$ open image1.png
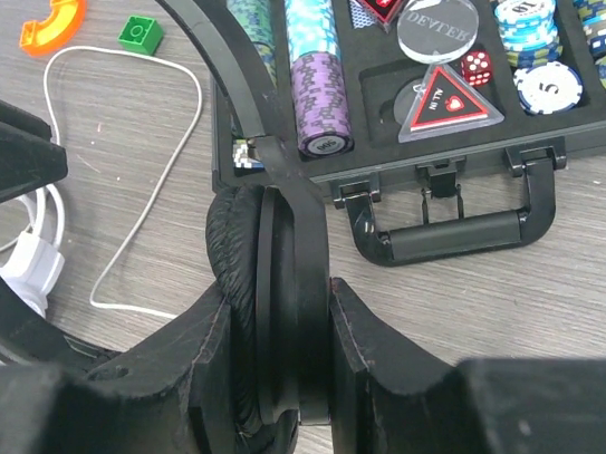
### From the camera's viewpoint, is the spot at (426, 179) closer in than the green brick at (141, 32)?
yes

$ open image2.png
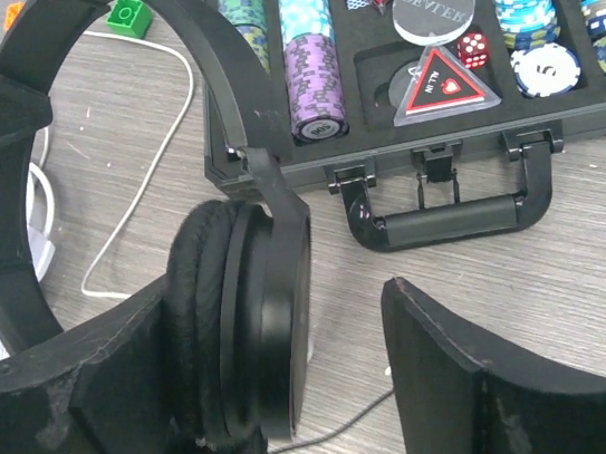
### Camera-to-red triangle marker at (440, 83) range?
0.337 m

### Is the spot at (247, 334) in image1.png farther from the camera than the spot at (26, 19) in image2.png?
no

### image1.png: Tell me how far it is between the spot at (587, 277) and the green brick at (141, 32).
0.446 m

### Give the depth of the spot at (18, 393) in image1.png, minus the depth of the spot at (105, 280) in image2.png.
-0.372 m

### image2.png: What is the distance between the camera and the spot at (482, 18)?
0.341 m

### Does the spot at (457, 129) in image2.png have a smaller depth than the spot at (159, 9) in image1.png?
yes

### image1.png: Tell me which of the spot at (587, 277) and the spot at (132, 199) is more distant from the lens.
the spot at (132, 199)

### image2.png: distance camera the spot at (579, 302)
0.322 m

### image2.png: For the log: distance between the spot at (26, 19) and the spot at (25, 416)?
0.158 m

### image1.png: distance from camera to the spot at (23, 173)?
0.178 m

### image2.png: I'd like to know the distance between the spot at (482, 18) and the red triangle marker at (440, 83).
0.057 m

